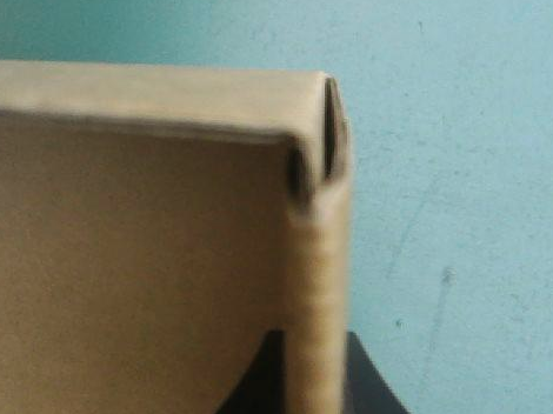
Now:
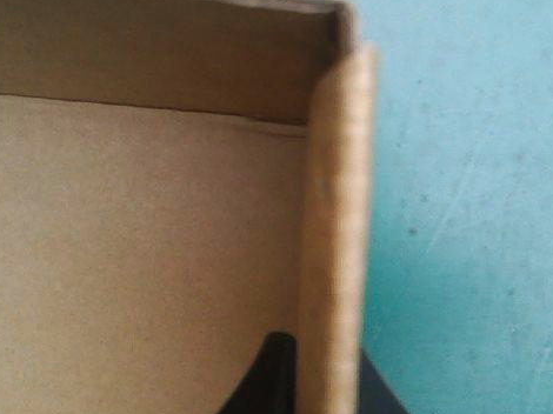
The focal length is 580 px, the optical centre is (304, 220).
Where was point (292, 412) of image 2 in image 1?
on the gripper
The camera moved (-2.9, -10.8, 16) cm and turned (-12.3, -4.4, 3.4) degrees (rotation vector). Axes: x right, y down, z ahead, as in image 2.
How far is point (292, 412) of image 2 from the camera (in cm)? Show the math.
Match in image 1: it moves with the camera, so can't triangulate
Estimated depth ≈ 9.1 cm
